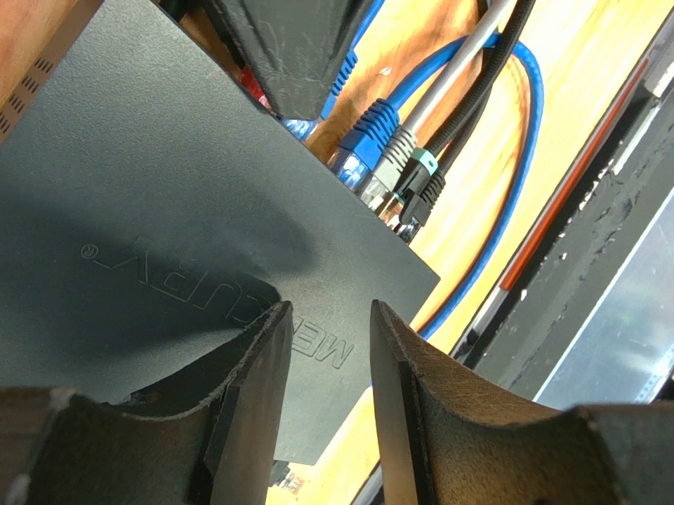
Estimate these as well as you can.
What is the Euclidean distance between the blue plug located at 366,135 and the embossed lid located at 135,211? 8.0 centimeters
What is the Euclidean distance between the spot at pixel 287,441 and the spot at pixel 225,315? 7.0 centimeters
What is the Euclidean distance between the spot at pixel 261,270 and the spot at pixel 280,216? 1.8 centimeters
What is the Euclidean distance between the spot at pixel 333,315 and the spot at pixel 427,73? 9.6 centimeters
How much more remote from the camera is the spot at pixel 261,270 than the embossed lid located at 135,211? 3.0 centimeters more distance.
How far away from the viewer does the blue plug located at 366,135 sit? Roughly 15.4 centimeters.
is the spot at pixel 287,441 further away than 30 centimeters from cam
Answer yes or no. no
